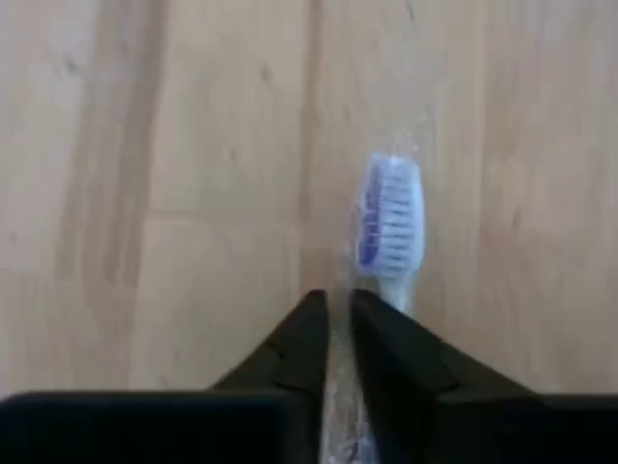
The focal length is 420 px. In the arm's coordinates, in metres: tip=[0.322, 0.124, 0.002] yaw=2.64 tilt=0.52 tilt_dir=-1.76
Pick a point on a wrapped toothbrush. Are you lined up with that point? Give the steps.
Wrapped toothbrush: at (384, 245)
Going straight down, the gripper lands at: (339, 305)
Error right in the picture ≈ 0.012 m
Error up in the picture ≈ 0.015 m
Picture right, in the arm's axes = (cos(yaw), sin(yaw)) = (cos(2.64), sin(2.64)) = (-0.877, 0.481)
Picture up, in the arm's axes = (-sin(yaw), cos(yaw)) = (-0.481, -0.877)
Move = error right × picture right + error up × picture up = 0.012 × (-0.877, 0.481) + 0.015 × (-0.481, -0.877) = (-0.018, -0.007) m
New position = tip + move = (0.322, 0.124) + (-0.018, -0.007) = (0.304, 0.117) m
Length of the move = √((-0.018)² + (-0.007)²) = 0.019 m
Lined up (within 0.02 m)? 0.019 < 0.02, so yes
